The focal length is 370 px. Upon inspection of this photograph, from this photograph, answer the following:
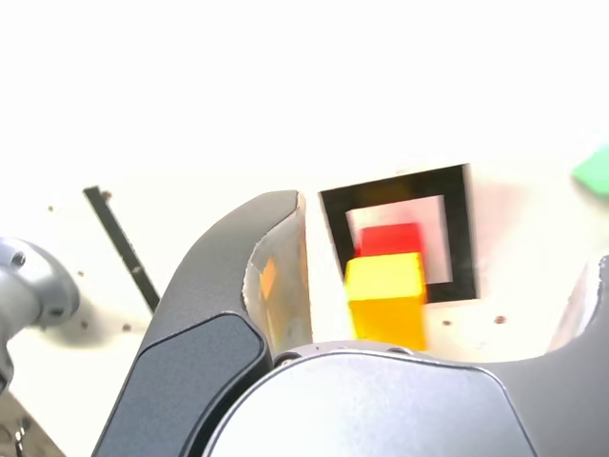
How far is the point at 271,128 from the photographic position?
24.5cm

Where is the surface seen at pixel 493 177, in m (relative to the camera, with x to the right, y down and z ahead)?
(0.120, -0.032, 0.232)

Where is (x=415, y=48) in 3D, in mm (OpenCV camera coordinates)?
(64, -102, 207)

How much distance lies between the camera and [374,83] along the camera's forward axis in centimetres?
22.0

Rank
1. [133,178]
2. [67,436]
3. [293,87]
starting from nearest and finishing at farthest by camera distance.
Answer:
1. [293,87]
2. [133,178]
3. [67,436]

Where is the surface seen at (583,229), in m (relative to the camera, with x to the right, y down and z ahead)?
(0.181, 0.001, 0.236)

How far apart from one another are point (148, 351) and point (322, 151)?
0.645 ft

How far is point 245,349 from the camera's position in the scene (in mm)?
66

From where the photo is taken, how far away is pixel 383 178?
0.808 feet

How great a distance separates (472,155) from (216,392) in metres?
0.218

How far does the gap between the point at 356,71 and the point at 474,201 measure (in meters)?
0.112

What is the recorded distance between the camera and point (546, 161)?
8.70 inches

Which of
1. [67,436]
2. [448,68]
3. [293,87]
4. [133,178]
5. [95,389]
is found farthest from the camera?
[67,436]

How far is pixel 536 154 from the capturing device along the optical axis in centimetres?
22.1

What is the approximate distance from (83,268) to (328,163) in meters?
0.254

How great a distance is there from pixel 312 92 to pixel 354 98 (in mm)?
26

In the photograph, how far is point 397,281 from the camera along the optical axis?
0.203m

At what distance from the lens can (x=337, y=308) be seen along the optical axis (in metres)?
0.307

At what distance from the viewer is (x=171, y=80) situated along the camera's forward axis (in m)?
0.244

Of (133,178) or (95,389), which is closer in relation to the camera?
(133,178)

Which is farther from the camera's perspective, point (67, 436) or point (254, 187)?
point (67, 436)

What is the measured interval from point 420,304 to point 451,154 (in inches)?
3.87

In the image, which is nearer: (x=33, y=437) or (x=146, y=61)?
(x=146, y=61)
